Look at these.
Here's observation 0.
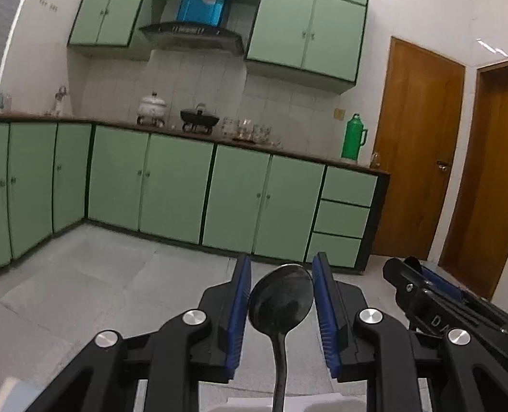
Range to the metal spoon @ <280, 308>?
0.4 feet
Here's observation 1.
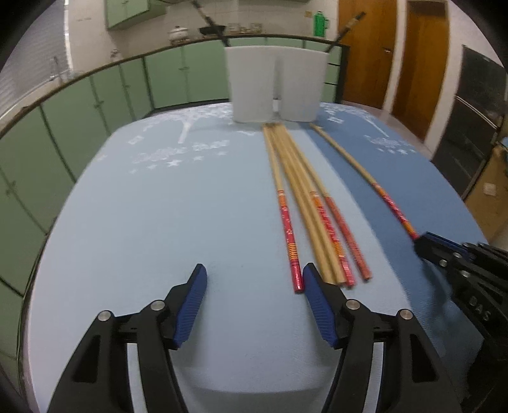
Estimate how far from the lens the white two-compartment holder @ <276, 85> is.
0.8 feet
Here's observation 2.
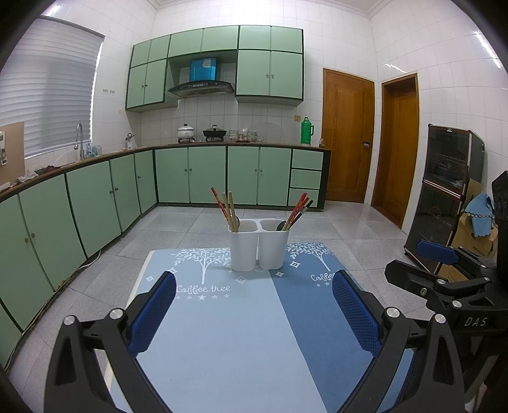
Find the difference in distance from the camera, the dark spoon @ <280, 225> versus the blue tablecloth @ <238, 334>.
0.6 feet
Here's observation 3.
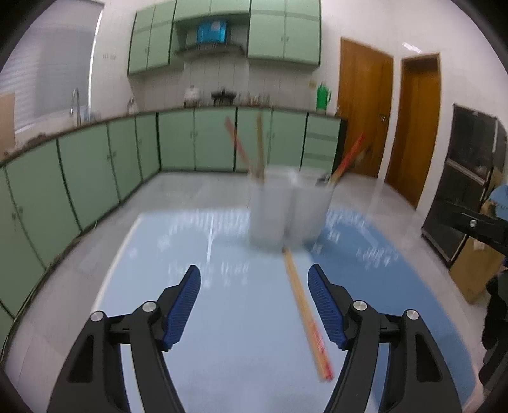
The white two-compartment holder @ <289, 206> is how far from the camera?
1.1 feet
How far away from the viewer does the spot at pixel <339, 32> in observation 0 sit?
5.7 feet
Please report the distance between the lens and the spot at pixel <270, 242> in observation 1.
0.5 feet
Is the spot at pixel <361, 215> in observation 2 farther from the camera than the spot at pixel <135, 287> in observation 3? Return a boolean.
True
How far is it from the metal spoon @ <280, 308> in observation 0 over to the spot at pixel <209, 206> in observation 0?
6.2 feet
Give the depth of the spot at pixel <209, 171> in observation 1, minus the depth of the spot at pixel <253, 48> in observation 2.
-4.8 feet
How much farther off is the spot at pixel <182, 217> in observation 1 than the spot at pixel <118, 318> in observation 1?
0.3 feet
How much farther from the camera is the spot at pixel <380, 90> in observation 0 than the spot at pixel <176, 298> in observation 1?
7.1 feet
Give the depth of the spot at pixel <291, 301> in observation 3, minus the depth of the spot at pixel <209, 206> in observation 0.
-5.6 feet
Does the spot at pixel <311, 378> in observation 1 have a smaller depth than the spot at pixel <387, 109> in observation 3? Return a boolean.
True
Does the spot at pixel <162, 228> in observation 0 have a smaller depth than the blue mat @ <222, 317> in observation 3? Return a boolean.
False
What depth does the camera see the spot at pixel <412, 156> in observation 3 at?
6.3 feet
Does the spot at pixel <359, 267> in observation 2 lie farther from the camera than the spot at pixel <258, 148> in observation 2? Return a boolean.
False
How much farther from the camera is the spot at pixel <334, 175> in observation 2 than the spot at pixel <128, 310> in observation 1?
8.6 feet
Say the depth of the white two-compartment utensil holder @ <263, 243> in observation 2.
1.6 feet
